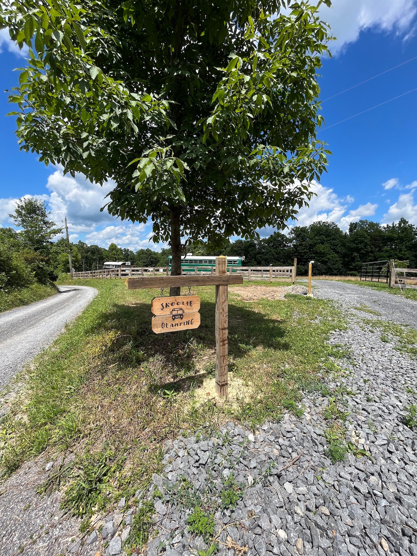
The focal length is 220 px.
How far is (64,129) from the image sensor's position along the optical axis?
2.91 m

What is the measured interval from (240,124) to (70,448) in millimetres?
4324

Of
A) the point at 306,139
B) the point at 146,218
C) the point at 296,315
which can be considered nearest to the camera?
the point at 306,139

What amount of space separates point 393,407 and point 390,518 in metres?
1.60

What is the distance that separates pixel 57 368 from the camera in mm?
3883

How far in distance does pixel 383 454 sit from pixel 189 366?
271 centimetres

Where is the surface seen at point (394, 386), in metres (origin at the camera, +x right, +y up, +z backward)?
(2.90, -1.70, -3.50)

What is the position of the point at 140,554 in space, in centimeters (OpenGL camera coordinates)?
(-51, -209, -169)

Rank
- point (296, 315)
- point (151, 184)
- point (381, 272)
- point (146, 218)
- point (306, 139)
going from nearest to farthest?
1. point (151, 184)
2. point (306, 139)
3. point (146, 218)
4. point (296, 315)
5. point (381, 272)

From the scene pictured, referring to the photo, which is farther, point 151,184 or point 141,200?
point 141,200

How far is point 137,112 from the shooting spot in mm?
2535

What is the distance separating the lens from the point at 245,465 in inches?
90.4

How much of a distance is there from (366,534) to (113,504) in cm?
209

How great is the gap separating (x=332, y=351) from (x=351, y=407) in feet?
5.50

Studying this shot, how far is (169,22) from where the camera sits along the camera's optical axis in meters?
3.11

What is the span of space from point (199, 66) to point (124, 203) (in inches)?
95.8

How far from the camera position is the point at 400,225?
61.8 metres

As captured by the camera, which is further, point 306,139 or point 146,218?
point 146,218

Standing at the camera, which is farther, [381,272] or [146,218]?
[381,272]

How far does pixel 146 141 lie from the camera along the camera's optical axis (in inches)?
143

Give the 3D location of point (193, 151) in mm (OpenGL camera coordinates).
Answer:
(-219, 1830, -3246)

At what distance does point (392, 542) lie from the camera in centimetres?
169

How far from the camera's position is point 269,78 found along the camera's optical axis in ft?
8.38
